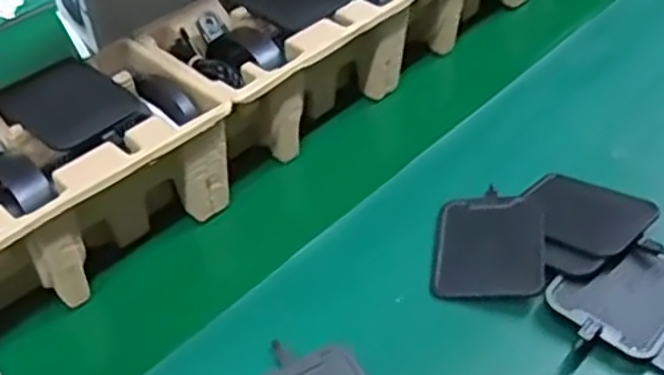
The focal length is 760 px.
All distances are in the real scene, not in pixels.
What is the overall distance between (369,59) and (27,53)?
39.7 cm

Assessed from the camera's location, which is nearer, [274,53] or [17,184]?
[17,184]

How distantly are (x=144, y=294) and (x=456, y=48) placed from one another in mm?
428

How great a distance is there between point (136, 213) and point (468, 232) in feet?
0.872

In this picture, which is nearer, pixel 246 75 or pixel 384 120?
pixel 246 75

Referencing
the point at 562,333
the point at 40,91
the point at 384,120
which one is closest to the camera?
the point at 562,333

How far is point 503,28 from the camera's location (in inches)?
35.25

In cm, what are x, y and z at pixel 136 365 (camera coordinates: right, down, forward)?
(-16.1, 14.6, 61.1)

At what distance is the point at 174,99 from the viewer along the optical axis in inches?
23.28

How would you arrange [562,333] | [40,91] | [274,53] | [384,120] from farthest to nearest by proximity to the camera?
[384,120] → [274,53] → [40,91] → [562,333]

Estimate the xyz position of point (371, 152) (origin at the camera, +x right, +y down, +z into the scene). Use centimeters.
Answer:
(3.9, -3.5, 76.6)

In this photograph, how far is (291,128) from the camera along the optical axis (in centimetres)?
66.1

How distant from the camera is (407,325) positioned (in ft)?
1.813

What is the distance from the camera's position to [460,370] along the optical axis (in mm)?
532

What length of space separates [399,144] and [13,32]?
0.463 meters

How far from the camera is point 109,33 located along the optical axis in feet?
2.606

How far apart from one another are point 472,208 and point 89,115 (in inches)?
12.15

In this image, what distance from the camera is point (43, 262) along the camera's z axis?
523 mm

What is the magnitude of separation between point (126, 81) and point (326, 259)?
216 millimetres

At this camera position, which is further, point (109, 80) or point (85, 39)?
point (85, 39)

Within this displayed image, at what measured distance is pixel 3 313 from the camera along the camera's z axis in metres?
0.570

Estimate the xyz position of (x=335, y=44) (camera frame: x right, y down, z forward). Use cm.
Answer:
(0.3, -12.0, 64.1)

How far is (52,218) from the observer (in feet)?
1.661
